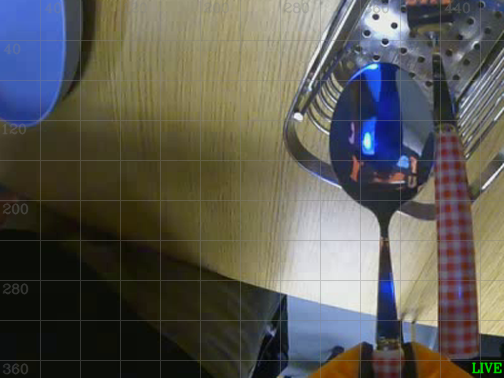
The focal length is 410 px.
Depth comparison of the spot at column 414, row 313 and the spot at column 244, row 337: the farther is the spot at column 244, row 337.
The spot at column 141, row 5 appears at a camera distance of 24.1 cm.
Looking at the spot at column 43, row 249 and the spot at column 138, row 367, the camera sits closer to the spot at column 138, row 367.
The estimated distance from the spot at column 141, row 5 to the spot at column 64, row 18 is 5.4 cm.
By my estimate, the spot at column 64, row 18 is 23.2 cm from the camera.
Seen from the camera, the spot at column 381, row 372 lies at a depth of 11.4 cm.
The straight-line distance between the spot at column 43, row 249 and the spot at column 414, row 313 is 37.1 cm.
